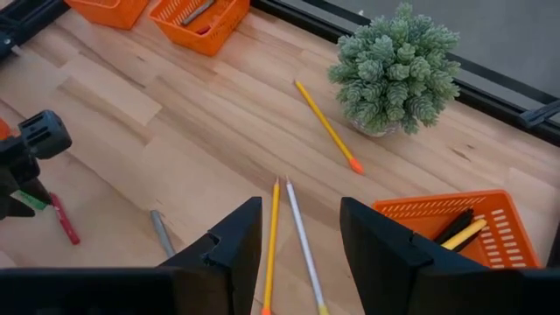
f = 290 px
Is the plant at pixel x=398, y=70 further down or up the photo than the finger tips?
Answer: Up.
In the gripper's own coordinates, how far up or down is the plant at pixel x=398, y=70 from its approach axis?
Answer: 0.039 m up.
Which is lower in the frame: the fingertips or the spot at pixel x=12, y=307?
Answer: The spot at pixel x=12, y=307.
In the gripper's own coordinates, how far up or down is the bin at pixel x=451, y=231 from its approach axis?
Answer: 0.140 m down.
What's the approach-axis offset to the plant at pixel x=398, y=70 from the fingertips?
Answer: 0.208 m.
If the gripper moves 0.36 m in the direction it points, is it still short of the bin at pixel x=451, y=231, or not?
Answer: No.
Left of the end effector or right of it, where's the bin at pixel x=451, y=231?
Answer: Right.
